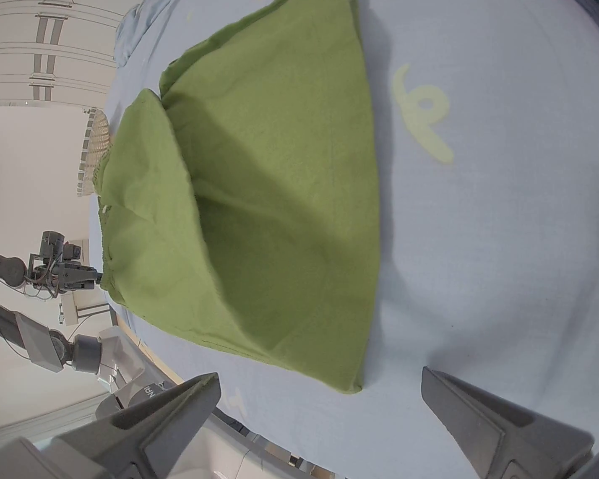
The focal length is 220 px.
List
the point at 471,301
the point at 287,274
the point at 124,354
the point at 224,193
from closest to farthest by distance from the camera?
the point at 471,301, the point at 287,274, the point at 224,193, the point at 124,354

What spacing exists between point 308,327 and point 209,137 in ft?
0.522

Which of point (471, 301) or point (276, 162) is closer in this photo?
point (471, 301)

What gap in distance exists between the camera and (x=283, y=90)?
12.2 cm

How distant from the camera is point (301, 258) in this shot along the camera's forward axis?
116 mm

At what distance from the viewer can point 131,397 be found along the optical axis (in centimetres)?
19.7

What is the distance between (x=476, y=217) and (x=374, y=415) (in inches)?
4.43

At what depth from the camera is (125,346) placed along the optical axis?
34.4 cm

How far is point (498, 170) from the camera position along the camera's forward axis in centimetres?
6.5

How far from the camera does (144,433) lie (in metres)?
0.037

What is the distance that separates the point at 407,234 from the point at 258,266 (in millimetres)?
85

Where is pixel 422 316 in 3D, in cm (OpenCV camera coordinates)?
(5.3, 3.3, 8.1)

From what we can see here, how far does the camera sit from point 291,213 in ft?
0.387

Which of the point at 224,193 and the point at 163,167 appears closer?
the point at 224,193

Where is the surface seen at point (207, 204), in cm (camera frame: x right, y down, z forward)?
(-6.8, -2.7, 15.7)

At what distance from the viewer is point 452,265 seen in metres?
0.075

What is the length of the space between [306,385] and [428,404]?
0.075 m

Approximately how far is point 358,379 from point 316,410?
0.044 m

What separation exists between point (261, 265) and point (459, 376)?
0.119 meters

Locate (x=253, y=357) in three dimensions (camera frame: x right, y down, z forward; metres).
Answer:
(-0.032, 0.079, 0.132)

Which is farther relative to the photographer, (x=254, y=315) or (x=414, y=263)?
(x=254, y=315)

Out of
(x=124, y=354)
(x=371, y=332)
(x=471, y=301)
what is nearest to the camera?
(x=471, y=301)

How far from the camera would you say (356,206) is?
9.9 cm
